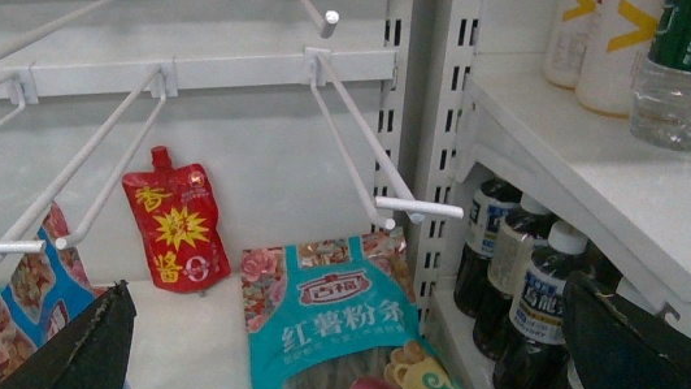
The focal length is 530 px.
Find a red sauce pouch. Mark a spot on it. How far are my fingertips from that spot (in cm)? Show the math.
Where the fingertips would meet: at (343, 310), depth ≈ 10.0 cm
Red sauce pouch: at (174, 208), depth ≈ 58.2 cm
Ahead = object depth − fingertip depth = 58.2 − 10.0 = 48.2 cm
Right of the fingertips ≈ -14.5 cm
Down from the fingertips ≈ -0.4 cm
Total distance = √(ahead² + right² + down²) = √(48.2² + (-14.5)² + (-0.4)²) = 50.3 cm
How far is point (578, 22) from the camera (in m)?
0.478
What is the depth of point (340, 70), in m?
0.512
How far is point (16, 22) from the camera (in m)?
0.474
